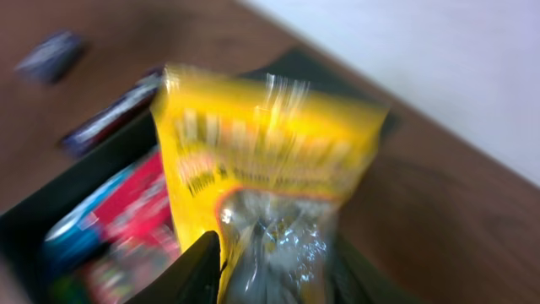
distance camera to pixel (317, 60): 43.5 centimetres
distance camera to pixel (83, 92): 37.3 centimetres
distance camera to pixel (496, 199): 35.1 centimetres
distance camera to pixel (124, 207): 25.8 centimetres
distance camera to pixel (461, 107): 36.5 centimetres
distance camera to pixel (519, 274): 31.2 centimetres
